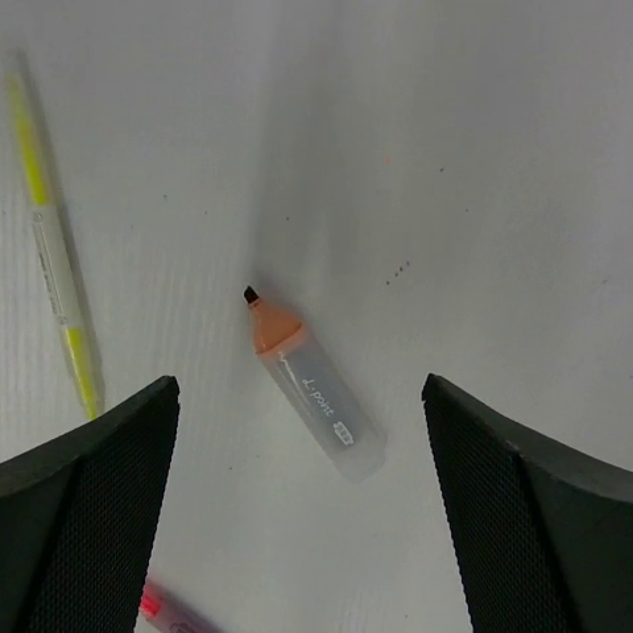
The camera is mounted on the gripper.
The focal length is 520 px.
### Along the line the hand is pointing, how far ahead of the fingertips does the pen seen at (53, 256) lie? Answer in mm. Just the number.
67

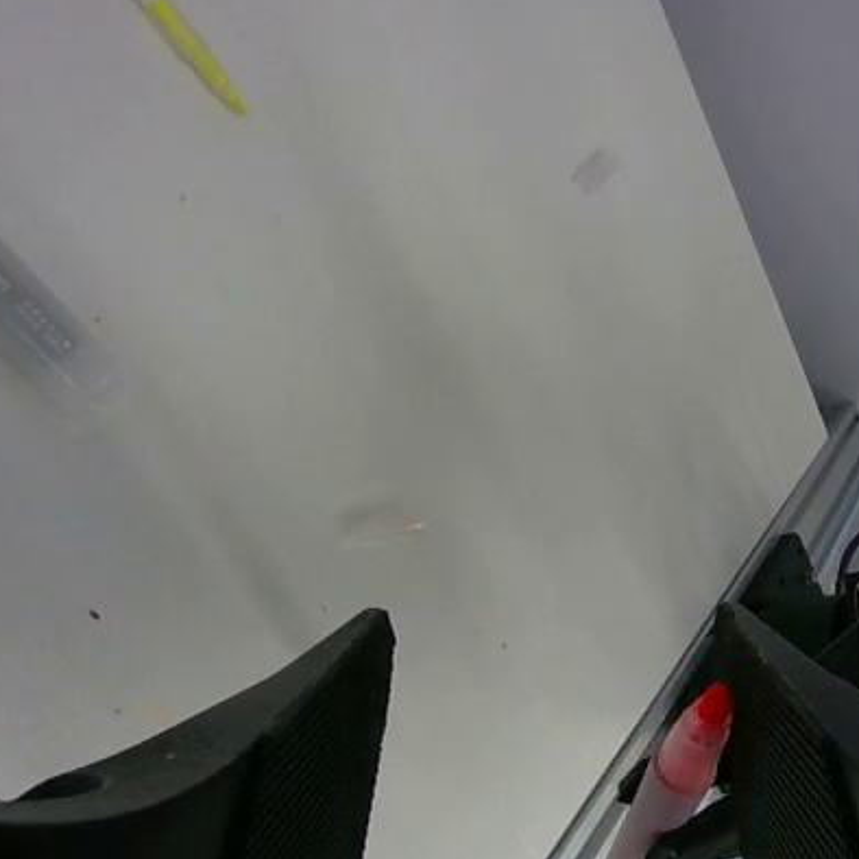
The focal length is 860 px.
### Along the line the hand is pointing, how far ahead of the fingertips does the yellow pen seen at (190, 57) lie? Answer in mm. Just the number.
254

